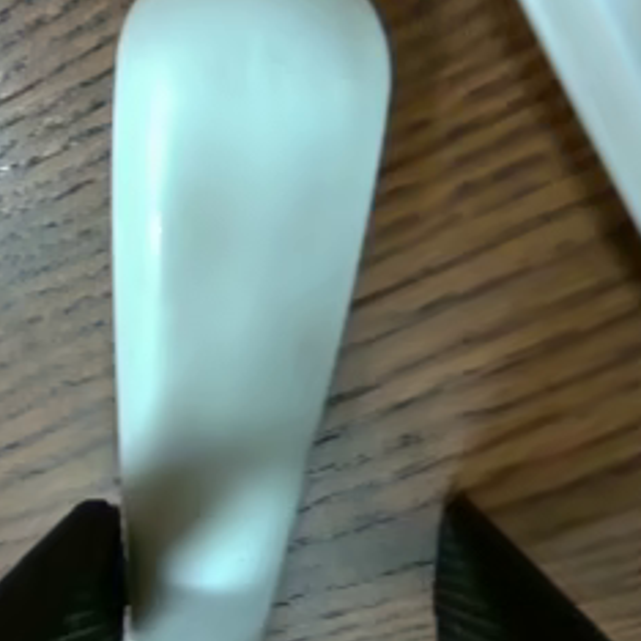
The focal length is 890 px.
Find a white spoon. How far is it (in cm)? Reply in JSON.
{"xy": [253, 67], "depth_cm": 7.1}
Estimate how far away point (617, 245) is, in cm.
7.9
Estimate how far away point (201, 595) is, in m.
0.10
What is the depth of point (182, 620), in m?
0.10
